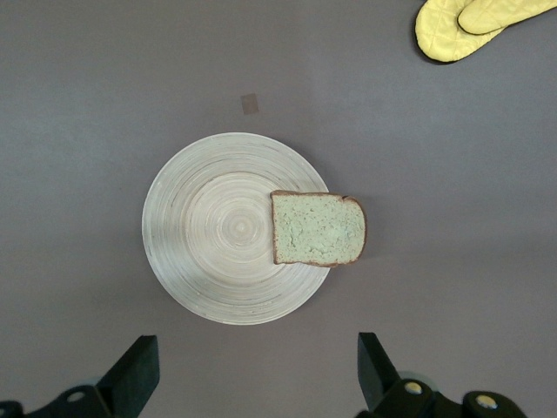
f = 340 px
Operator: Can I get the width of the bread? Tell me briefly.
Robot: roughly 14.0 centimetres
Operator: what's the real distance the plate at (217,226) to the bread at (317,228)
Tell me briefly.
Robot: Close to 16.4 centimetres.
